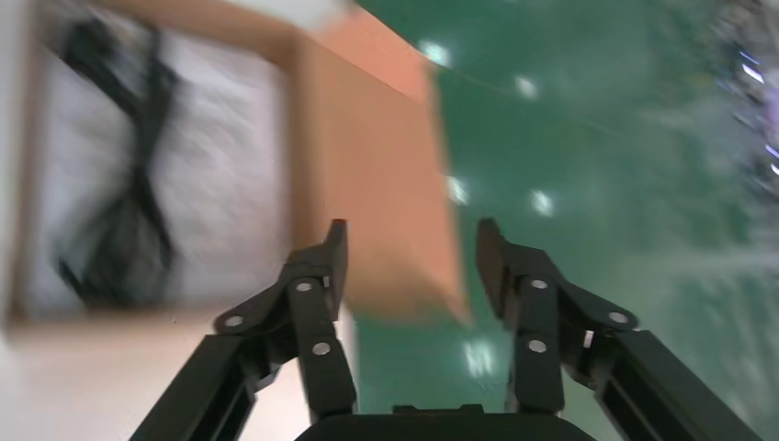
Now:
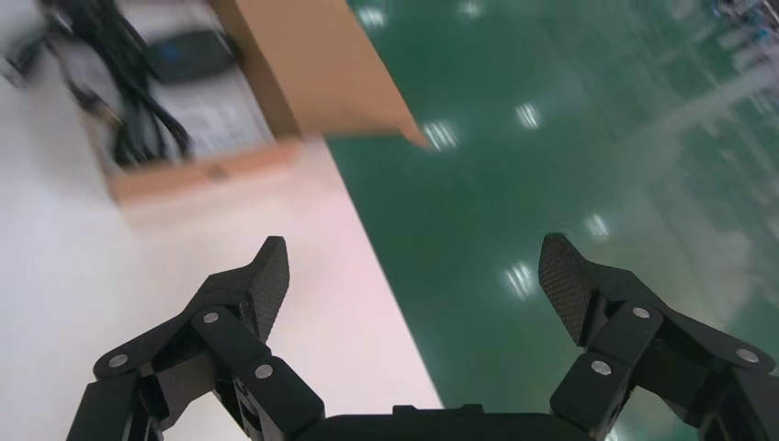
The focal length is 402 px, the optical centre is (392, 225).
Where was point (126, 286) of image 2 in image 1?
out of view
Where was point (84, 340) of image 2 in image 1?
out of view
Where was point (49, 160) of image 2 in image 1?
out of view
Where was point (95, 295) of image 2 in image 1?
out of view
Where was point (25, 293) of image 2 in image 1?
out of view
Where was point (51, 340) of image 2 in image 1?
out of view
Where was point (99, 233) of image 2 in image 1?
out of view
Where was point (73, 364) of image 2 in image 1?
out of view
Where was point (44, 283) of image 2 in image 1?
out of view
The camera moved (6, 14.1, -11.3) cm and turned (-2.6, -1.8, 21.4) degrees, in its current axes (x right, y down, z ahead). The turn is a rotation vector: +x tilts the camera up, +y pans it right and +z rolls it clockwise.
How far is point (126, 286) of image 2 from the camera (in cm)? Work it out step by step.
Same point in image 1: out of view, so can't triangulate
Depth ≈ 32.9 cm
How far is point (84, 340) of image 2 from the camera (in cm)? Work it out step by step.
Same point in image 1: out of view, so can't triangulate
Depth ≈ 30.4 cm
